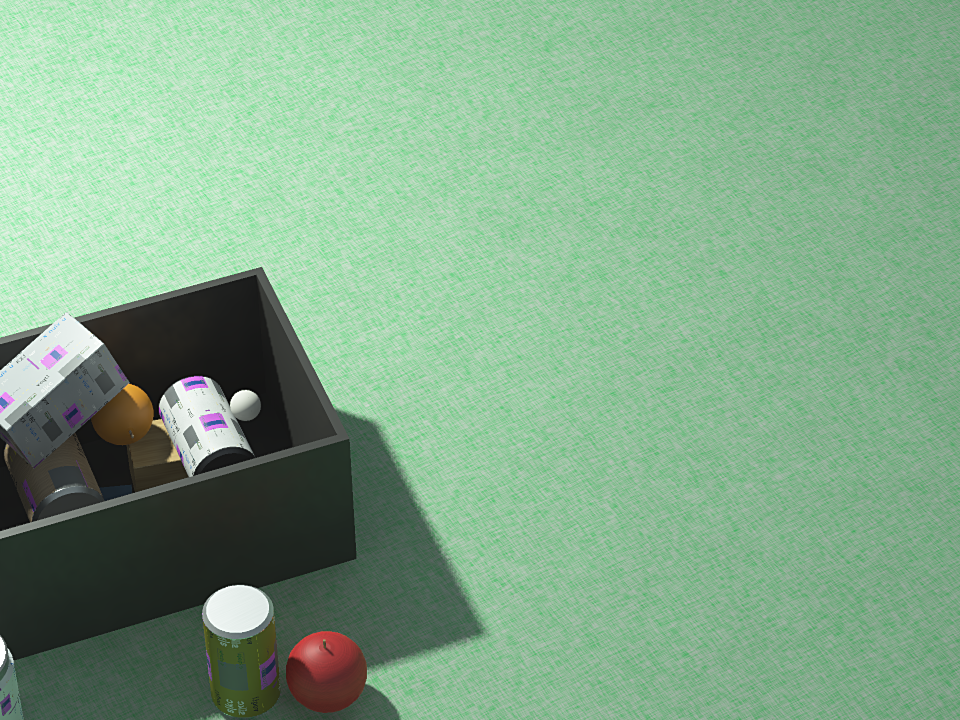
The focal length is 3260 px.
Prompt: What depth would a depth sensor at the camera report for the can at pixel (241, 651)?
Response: 3.00 m from the camera.

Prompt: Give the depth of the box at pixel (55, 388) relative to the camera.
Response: Looks like 3.12 m.

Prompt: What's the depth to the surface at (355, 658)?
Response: About 3.05 m.

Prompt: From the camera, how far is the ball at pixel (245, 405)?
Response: 3.18 m.

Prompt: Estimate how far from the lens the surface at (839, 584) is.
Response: 3.18 m.

